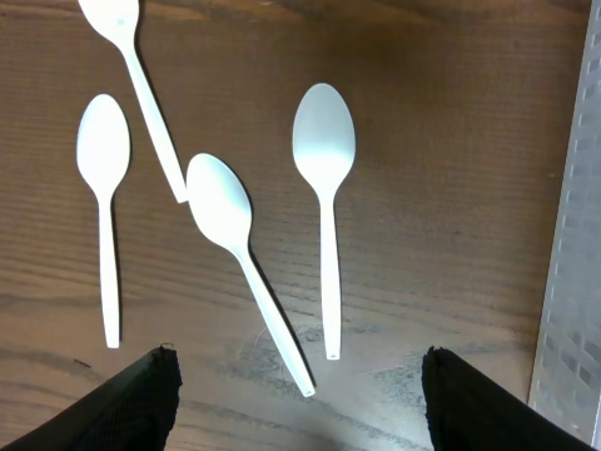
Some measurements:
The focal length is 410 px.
A pointer held at the white plastic spoon at (102, 142) should indicate the utensil at (219, 198). Which way in the image does it aim horizontally, left or right? -> right
Which horizontal direction in the image must a gripper holding the white plastic spoon at (102, 142) go to deliver it to the utensil at (219, 198), left or right? -> right
